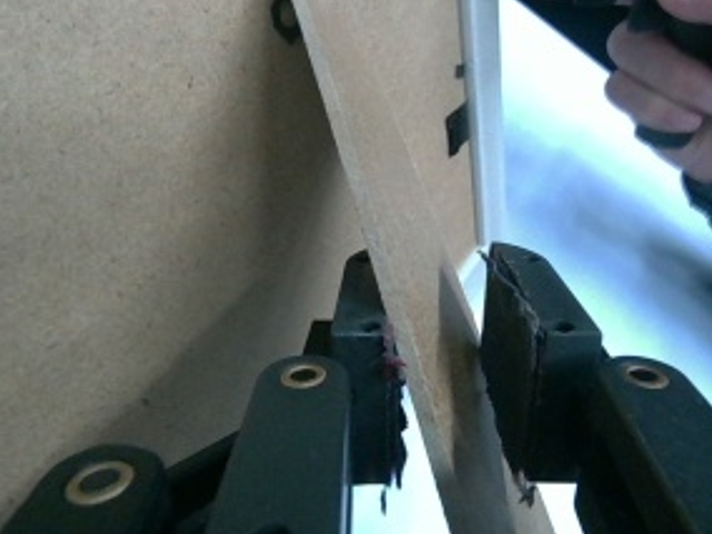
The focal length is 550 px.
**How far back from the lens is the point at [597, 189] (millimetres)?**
337 millimetres

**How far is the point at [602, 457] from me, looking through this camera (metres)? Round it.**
0.07 metres

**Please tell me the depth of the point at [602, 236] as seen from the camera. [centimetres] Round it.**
31 centimetres

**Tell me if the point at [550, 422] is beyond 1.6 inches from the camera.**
yes

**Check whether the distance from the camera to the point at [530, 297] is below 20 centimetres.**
yes

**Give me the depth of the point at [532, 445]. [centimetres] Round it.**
8 centimetres

